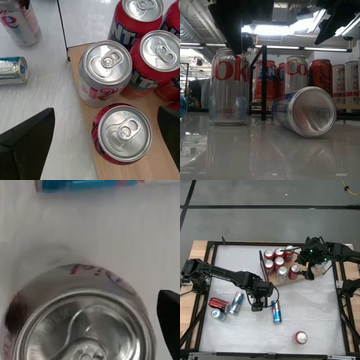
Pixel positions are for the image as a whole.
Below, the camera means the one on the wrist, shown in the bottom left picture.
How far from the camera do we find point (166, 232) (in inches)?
9.29

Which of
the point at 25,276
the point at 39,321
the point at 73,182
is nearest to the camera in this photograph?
the point at 39,321

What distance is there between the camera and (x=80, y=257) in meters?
0.22

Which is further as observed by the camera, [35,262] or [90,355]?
[35,262]

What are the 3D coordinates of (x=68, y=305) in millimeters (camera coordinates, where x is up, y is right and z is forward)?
(-12, -8, 96)

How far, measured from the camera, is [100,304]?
0.324 ft

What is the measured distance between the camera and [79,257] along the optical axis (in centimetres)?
22.0

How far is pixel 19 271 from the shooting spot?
0.21m

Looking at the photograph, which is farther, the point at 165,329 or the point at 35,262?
the point at 35,262

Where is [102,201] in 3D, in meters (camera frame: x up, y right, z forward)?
(0.056, 0.010, 0.218)

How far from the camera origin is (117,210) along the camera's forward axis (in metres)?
0.22

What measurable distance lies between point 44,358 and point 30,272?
121 millimetres

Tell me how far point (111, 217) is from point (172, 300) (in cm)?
13.4

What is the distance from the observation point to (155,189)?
0.23 metres

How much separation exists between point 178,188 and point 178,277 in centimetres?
7.6

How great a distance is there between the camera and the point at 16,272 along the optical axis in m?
0.21
